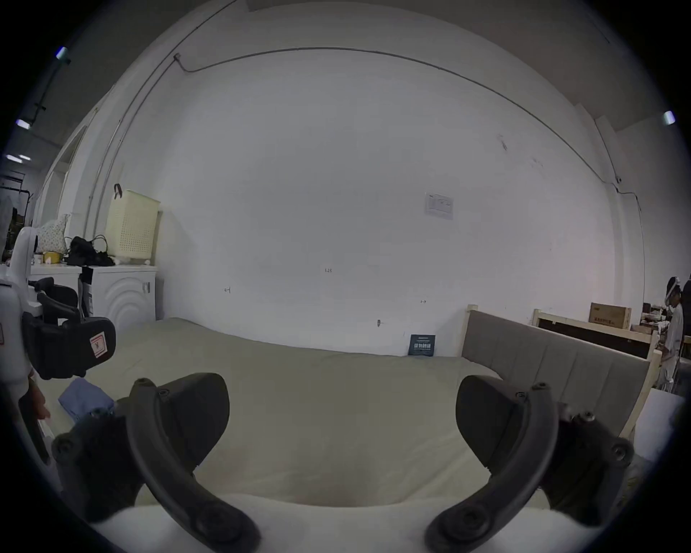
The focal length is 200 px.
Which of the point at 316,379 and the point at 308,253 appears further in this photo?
the point at 308,253

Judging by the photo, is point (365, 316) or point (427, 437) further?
point (365, 316)

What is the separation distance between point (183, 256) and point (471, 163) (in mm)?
2235

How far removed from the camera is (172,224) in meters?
1.16

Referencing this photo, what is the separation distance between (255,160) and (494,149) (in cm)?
190.3

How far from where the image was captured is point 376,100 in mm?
1178

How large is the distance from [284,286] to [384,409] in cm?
87.0

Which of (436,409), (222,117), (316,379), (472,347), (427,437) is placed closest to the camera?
(427,437)

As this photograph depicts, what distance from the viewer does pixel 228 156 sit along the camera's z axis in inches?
45.90

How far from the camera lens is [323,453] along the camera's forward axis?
1.243ft

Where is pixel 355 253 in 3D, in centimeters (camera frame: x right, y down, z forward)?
(5.5, -14.0, 119.7)

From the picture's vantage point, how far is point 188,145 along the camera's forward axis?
1154 millimetres

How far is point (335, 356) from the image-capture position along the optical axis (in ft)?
3.45

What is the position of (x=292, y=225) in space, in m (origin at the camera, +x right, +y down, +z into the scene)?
(-0.320, -0.313, 1.186)

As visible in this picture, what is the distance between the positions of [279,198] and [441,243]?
1066 millimetres

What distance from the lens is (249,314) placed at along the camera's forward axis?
1182mm

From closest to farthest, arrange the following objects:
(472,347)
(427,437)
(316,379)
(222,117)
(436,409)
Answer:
(427,437) < (436,409) < (316,379) < (472,347) < (222,117)

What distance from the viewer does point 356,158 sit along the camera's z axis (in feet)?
3.90

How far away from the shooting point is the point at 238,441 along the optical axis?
1.157ft

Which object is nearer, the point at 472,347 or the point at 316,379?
the point at 316,379

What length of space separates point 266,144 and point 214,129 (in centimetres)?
58.9

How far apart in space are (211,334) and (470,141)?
2303mm

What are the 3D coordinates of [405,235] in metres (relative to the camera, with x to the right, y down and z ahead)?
(0.364, -0.251, 1.205)
